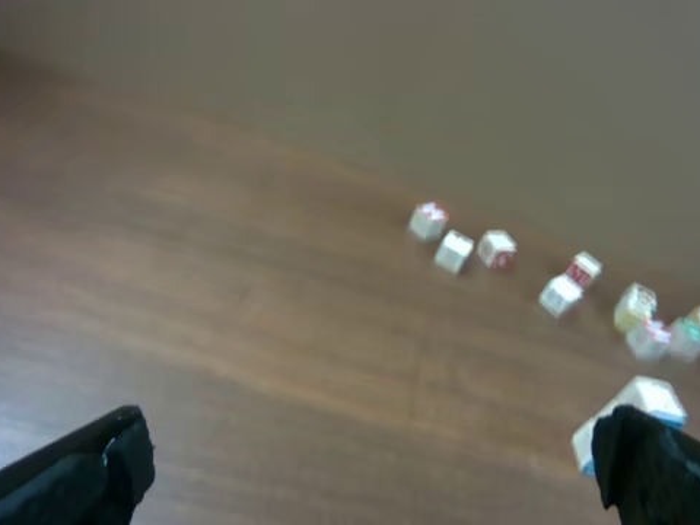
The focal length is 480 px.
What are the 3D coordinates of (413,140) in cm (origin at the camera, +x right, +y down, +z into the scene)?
(8.5, -16.1, 62.4)

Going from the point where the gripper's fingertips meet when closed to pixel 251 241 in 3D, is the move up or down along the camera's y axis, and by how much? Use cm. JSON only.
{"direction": "up", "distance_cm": 5.5}

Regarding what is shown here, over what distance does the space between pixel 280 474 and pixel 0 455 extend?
0.162 metres

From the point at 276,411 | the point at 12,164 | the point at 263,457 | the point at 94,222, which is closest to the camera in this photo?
the point at 263,457

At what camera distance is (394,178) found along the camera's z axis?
66.2 cm

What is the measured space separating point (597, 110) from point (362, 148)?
299 millimetres

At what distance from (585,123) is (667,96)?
93 millimetres

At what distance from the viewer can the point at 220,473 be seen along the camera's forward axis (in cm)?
30.7

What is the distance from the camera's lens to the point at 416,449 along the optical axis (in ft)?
1.156

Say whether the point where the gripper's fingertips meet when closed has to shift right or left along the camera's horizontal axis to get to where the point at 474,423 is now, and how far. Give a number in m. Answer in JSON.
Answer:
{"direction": "right", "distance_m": 0.098}

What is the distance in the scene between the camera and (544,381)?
1.446ft

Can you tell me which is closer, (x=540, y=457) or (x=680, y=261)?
(x=540, y=457)

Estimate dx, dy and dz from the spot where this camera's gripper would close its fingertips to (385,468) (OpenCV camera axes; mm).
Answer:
(21, 113, 241)

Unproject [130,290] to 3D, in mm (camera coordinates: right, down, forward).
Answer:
(-180, 23, 401)

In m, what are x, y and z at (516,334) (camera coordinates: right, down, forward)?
(0.174, 0.075, 0.481)

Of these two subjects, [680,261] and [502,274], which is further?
[680,261]

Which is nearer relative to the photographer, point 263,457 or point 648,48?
point 263,457

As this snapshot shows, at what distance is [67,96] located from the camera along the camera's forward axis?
607 mm

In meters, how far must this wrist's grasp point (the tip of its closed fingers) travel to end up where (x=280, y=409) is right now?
0.273

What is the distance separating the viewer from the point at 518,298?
0.531 meters

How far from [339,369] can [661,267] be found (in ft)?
1.815

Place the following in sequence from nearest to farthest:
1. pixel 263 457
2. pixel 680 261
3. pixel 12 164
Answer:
1. pixel 263 457
2. pixel 12 164
3. pixel 680 261

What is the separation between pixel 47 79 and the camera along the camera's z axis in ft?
2.060

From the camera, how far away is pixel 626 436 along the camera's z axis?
0.275ft

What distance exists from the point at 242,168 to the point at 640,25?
0.480 m

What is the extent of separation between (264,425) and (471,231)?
1.276ft

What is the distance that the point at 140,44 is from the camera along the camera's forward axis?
61.4cm
